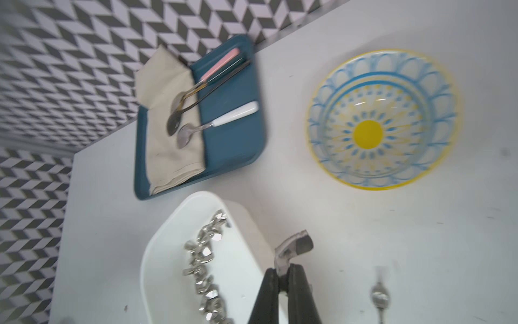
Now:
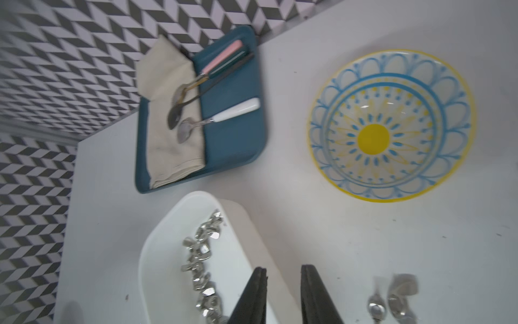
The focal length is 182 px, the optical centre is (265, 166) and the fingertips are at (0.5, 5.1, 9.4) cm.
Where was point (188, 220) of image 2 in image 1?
[190, 223]
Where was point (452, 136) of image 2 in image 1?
[440, 125]
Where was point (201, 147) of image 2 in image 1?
[200, 151]
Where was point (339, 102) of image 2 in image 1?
[334, 101]
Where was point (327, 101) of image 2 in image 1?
[323, 100]
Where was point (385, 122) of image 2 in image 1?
[378, 118]
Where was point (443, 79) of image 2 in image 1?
[428, 75]
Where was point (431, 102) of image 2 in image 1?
[419, 96]
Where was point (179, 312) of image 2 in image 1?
[182, 317]
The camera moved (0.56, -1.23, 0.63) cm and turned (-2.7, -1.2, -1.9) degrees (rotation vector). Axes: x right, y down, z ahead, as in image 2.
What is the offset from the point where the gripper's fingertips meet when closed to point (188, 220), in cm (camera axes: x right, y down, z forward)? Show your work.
In image 1: (190, 223)
Lens distortion: small
Without the rotation = (190, 223) rotated by (2.7, 1.2, 1.9) degrees = (194, 211)
Parallax in y = 211 − 220 = -9 px, too small to triangulate
Depth by eye ≈ 25.9 cm
Right of the camera ≈ -10.9 cm
Down from the camera ≈ 7.2 cm
From the fingertips = (right, down, depth) − fingertips = (-10.9, 7.2, 25.9) − (0.5, 5.1, 9.4) = (-11.4, 2.1, 16.5) cm
Between the fingers? no
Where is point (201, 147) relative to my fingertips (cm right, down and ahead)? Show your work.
In image 1: (200, 151)
Lens distortion: small
Without the rotation = (200, 151) rotated by (2.7, 1.2, 1.9) degrees = (205, 140)
Parallax in y = 140 − 147 = -7 px, too small to triangulate
Depth by eye ≈ 29.1 cm
Right of the camera ≈ -10.3 cm
Down from the camera ≈ -2.8 cm
From the fingertips = (right, down, depth) − fingertips = (-10.3, -2.8, 29.1) − (0.5, 5.1, 9.4) = (-10.8, -7.9, 19.7) cm
Between the fingers? no
